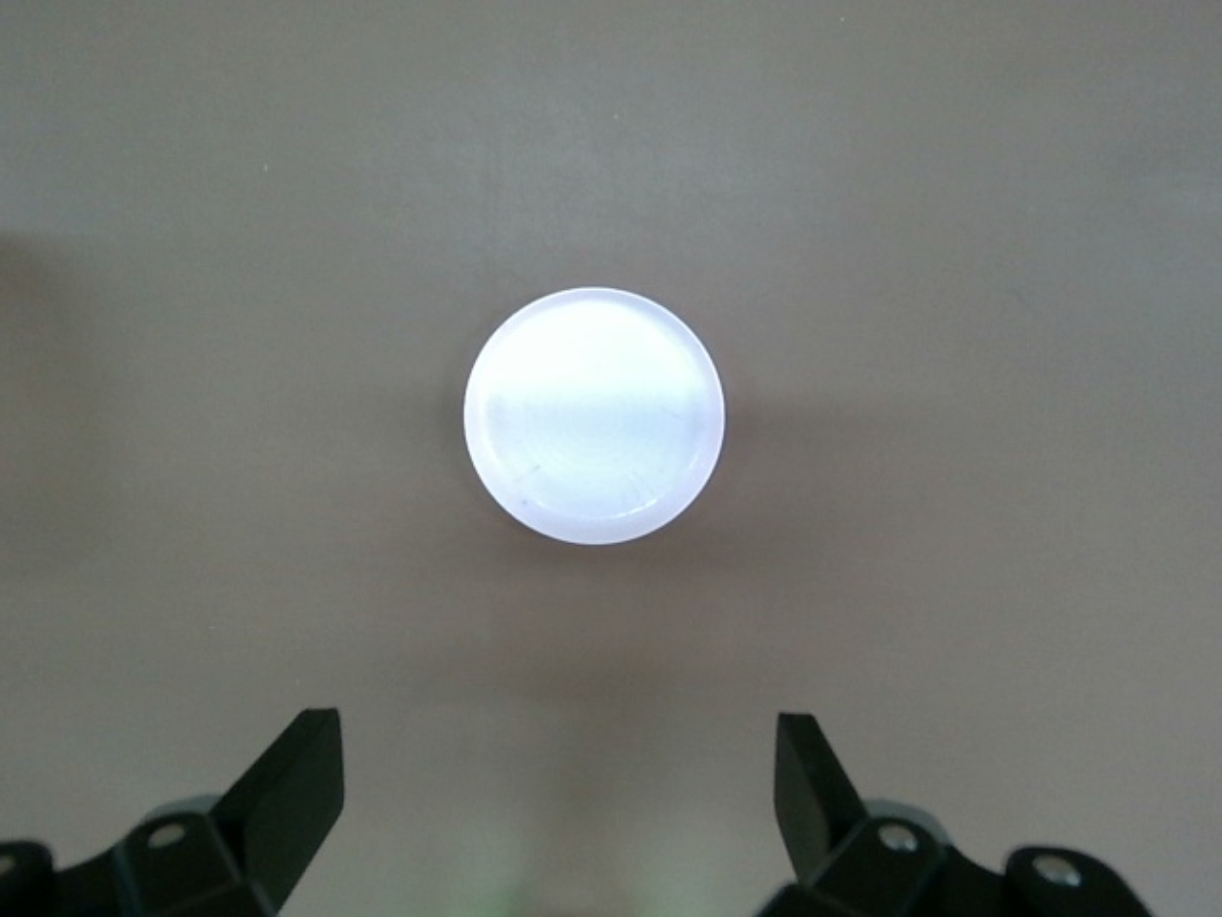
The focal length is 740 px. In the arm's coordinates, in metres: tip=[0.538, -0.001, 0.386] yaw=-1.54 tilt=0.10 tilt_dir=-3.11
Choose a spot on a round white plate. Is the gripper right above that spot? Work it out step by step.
Round white plate: at (596, 405)
Where the gripper would land: (595, 434)
Error right in the picture: about 0.001 m
Error up in the picture: about 0.021 m
Picture right, in the arm's axes = (cos(yaw), sin(yaw)) = (cos(-1.54), sin(-1.54)) = (0.031, -1.000)
Picture up, in the arm's axes = (-sin(yaw), cos(yaw)) = (1.000, 0.031)
Move = error right * picture right + error up * picture up = 0.001 * (0.031, -1.000) + 0.021 * (1.000, 0.031) = (0.021, 0.000) m
Goal = tip + move = (0.538, -0.001) + (0.021, 0.000) = (0.559, -0.001) m
Distance to move = sqrt(0.021^2 + 0.000^2) = 0.021 m
Lined up (within 0.02 m)? 0.021 >= 0.02, so no
